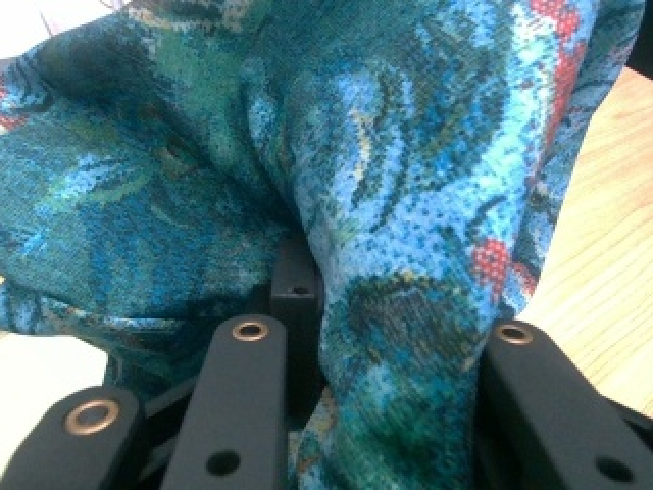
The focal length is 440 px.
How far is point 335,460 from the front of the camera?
73 mm

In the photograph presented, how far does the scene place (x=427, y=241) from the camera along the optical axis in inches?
2.59

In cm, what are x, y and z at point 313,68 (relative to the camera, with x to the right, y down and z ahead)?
(-0.3, -3.3, 8.2)

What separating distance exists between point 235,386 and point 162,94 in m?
0.065

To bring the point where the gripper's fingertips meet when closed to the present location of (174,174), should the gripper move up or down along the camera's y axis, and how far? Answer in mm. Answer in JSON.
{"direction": "up", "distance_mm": 23}

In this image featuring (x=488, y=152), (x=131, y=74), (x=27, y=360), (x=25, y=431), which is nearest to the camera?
(x=488, y=152)

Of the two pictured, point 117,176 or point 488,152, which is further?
point 117,176

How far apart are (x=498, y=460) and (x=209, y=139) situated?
8.0cm

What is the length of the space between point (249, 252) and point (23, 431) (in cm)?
23.7

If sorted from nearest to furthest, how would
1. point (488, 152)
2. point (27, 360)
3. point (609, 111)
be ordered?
point (488, 152)
point (27, 360)
point (609, 111)

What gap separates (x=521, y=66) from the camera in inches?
2.66

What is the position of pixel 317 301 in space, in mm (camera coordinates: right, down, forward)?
(-2, 10, 81)

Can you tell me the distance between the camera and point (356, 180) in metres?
0.071

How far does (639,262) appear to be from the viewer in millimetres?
367

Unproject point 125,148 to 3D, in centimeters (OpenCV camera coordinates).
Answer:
(-4.6, -2.2, 10.0)

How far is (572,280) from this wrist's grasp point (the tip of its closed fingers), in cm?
30.1

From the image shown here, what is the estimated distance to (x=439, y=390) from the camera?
66mm

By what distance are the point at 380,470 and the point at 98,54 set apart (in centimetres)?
9.7

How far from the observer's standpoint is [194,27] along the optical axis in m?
0.090

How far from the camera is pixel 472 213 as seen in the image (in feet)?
0.214

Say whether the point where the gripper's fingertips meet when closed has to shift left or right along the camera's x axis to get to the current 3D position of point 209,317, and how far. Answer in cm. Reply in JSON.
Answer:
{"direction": "left", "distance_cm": 3.5}

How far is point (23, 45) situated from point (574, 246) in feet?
5.766

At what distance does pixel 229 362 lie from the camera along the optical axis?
0.216 feet

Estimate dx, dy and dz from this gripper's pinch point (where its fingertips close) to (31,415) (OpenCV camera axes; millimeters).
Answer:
(-179, 93, 137)

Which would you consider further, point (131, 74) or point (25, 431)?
point (25, 431)

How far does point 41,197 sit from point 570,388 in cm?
10.7
